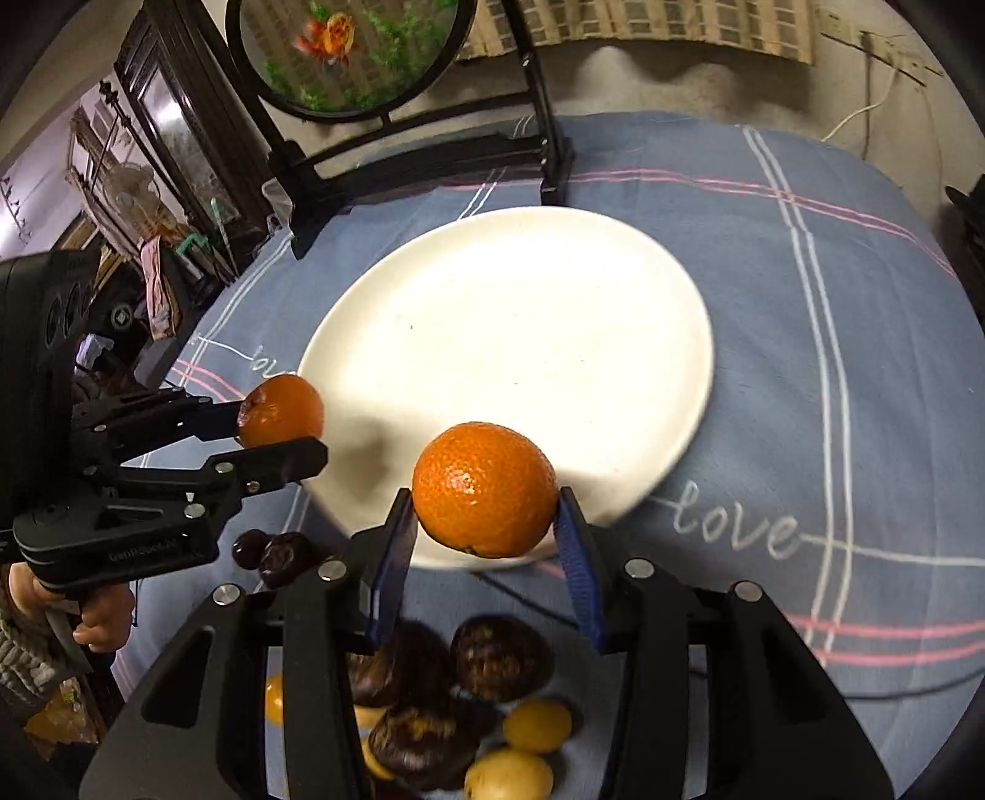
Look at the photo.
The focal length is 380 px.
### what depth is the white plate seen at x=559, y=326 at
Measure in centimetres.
Its depth is about 23 cm.

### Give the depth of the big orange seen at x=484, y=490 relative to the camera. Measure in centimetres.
Estimated at 10 cm.

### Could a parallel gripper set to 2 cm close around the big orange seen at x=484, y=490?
no

